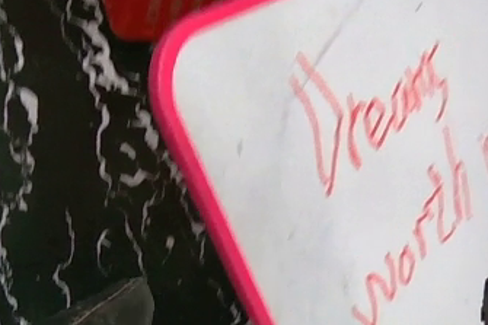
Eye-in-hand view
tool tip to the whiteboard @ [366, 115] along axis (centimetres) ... 11.4
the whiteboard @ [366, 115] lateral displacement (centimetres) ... right by 2.2
